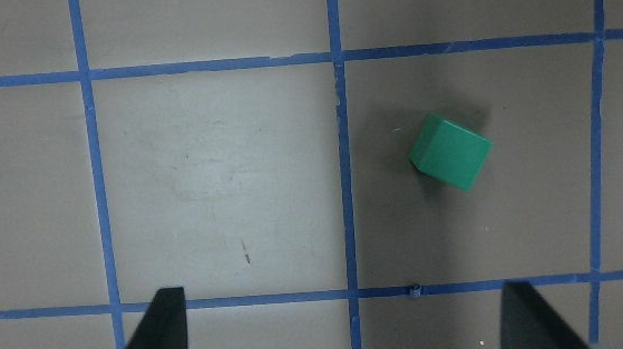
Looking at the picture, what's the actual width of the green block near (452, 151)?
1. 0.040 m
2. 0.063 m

2.

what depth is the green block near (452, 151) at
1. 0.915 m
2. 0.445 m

2.

